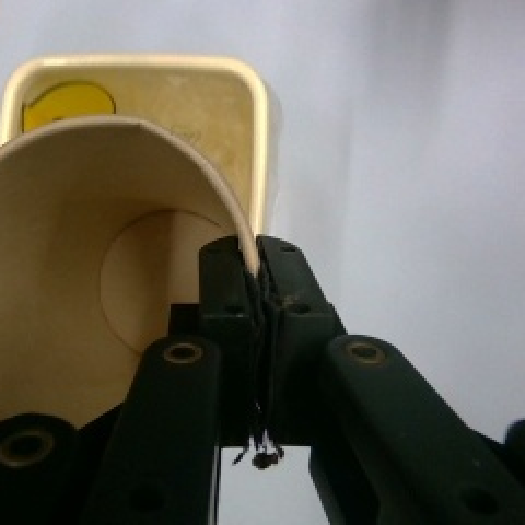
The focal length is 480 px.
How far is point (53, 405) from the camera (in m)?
0.127
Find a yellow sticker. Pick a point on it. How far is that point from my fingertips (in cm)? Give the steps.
Where the fingertips would meet: pixel (241, 294), depth: about 11.4 cm
Yellow sticker: pixel (73, 99), depth: about 30.8 cm
Ahead = object depth - fingertip depth = 30.8 - 11.4 = 19.4 cm
Right of the fingertips: about -9.3 cm
Down from the fingertips: about -11.4 cm
Total distance = sqrt(ahead^2 + right^2 + down^2) = sqrt(19.4^2 + (-9.3)^2 + (-11.4)^2) = 24.3 cm
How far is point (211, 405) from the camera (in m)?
0.062
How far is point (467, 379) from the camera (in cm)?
37.6
